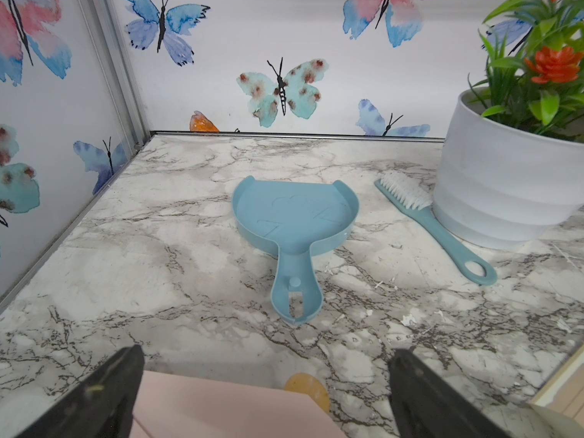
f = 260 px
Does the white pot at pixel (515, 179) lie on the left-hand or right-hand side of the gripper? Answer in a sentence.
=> Horizontally, the white pot is offset from the gripper to the right.
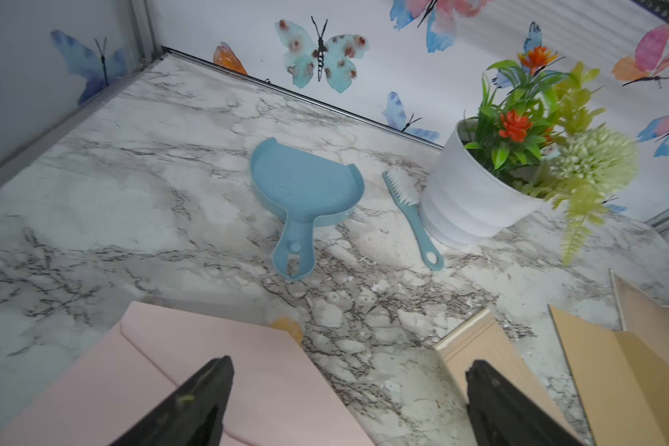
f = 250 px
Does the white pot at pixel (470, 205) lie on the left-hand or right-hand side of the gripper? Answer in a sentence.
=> Horizontally, the white pot is offset from the gripper to the right.
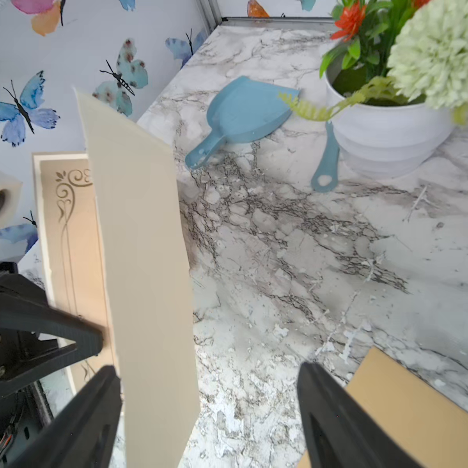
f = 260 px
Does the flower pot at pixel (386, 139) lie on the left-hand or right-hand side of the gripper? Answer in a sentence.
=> Horizontally, the flower pot is offset from the gripper to the right.
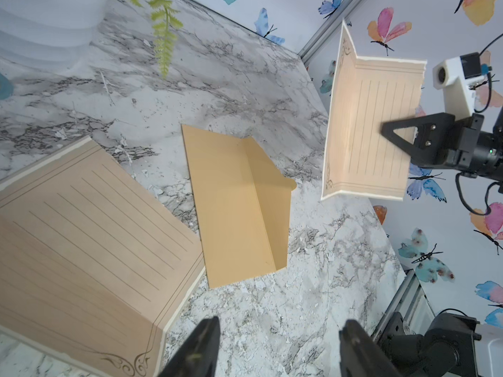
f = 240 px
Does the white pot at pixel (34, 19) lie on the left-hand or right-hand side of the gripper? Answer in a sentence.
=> Horizontally, the white pot is offset from the gripper to the left.
